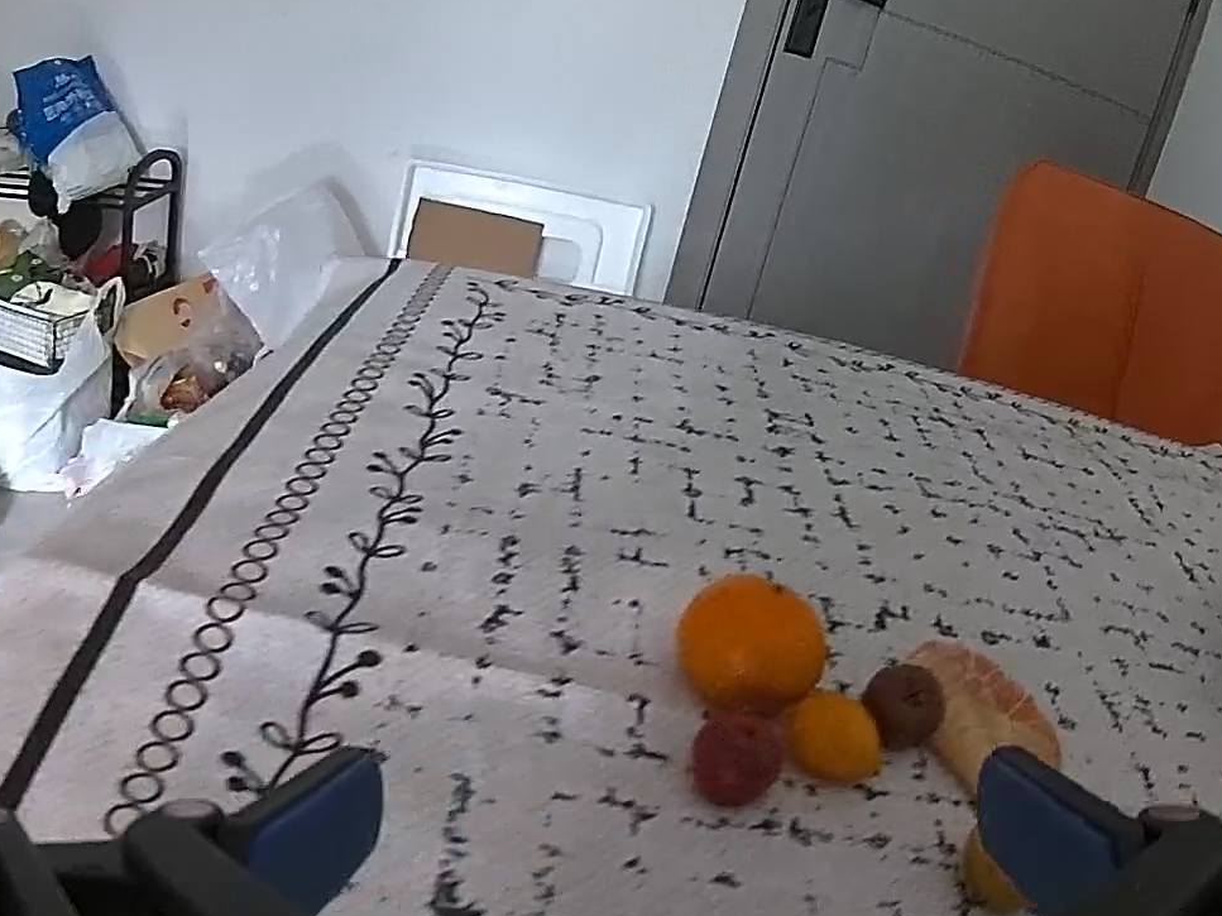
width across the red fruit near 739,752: 24 mm.
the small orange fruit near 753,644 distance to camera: 262 mm.
